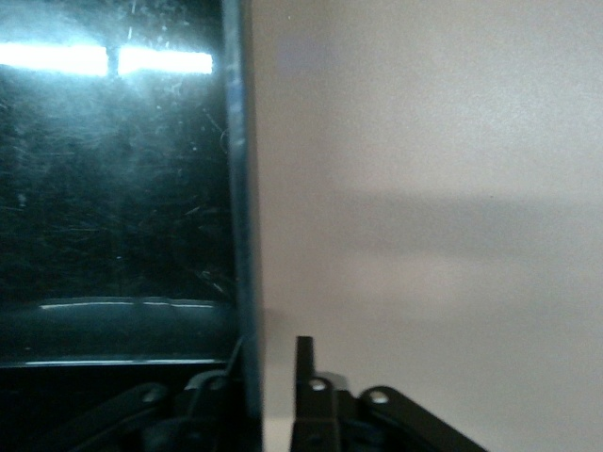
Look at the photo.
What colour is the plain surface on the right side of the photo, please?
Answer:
Beige or pinkish grey
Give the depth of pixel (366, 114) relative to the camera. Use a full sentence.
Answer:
The z-distance from the camera to pixel (366, 114) is 0.172 metres.
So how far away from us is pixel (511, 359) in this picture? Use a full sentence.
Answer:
The z-distance from the camera to pixel (511, 359) is 0.203 metres.
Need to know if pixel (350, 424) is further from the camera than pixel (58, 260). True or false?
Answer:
False.
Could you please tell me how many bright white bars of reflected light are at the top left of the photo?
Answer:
Two bright bars
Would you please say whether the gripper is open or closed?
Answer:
The gripper is open.
